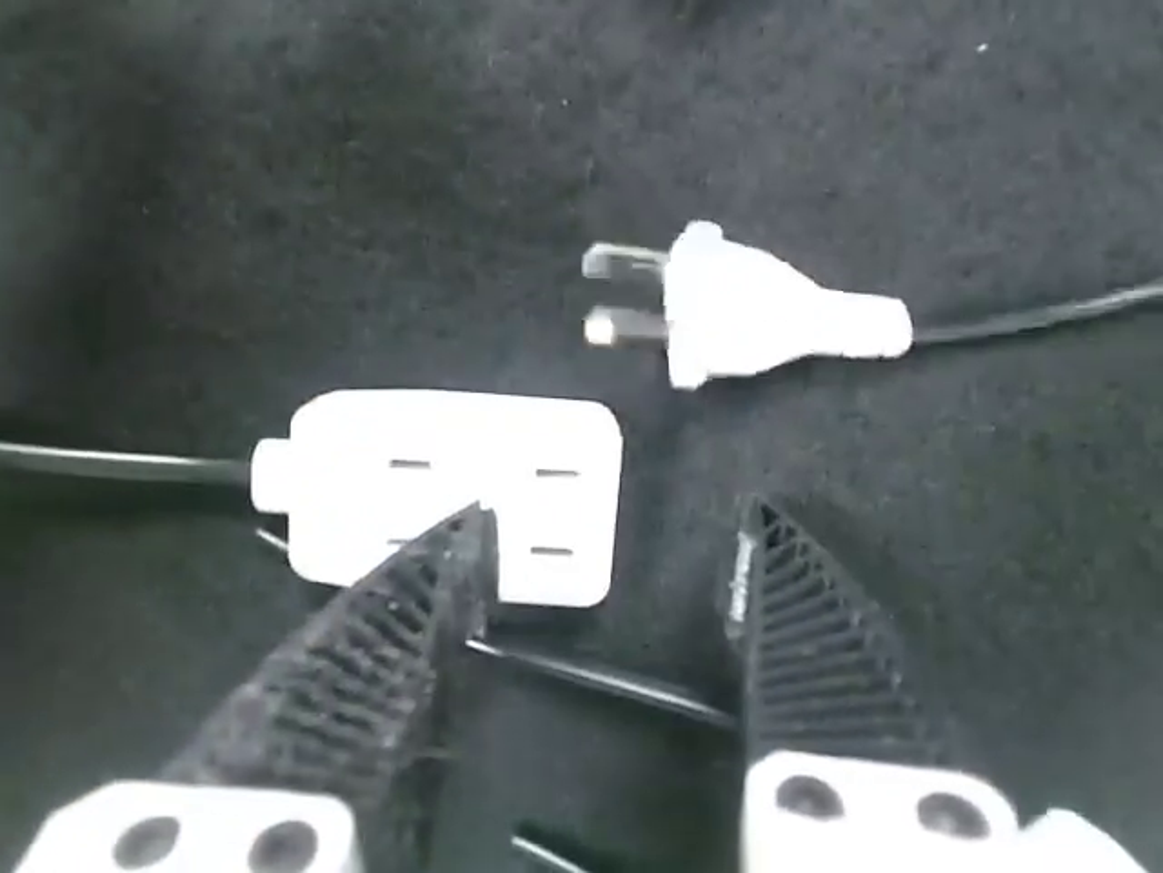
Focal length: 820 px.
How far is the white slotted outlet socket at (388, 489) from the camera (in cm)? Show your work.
Physical size ≈ 6.1 cm
Edges: (253, 479), (617, 507)
Apparent size = √((617 - 253)² + (507 - 479)²) = 365 px
Distance = focal length × physical size / apparent size = 820 × 6.1 / 365 = 13.7 cm
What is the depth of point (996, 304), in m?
0.139
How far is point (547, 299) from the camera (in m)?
0.139
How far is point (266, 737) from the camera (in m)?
0.083
